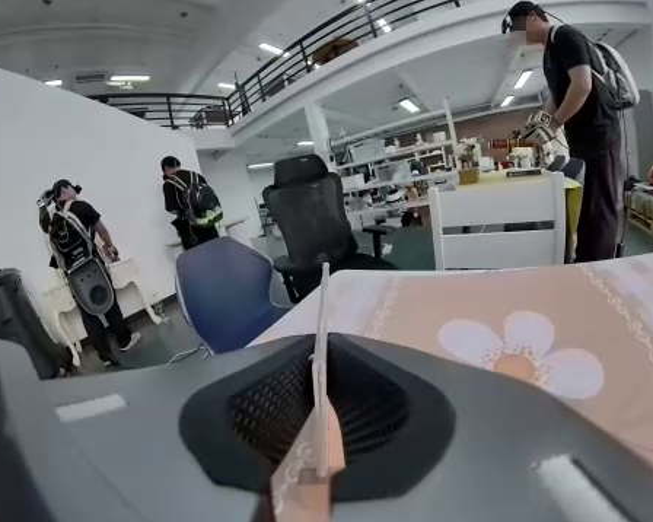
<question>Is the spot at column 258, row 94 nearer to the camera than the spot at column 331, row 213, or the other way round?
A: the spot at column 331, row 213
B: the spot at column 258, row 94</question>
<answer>A: the spot at column 331, row 213</answer>
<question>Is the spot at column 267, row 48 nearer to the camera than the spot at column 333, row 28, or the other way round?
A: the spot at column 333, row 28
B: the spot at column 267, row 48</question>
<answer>A: the spot at column 333, row 28</answer>
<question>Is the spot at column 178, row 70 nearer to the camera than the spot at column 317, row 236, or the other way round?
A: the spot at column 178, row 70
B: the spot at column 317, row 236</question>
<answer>B: the spot at column 317, row 236</answer>
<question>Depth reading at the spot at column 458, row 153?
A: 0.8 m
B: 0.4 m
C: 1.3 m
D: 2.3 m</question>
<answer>C: 1.3 m</answer>
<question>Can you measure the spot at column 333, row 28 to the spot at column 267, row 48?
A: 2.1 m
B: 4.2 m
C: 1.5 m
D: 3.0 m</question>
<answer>D: 3.0 m</answer>
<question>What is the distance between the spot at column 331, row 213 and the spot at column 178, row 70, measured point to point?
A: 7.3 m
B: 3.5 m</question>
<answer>A: 7.3 m</answer>
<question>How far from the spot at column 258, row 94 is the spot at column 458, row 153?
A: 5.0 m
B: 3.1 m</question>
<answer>A: 5.0 m</answer>
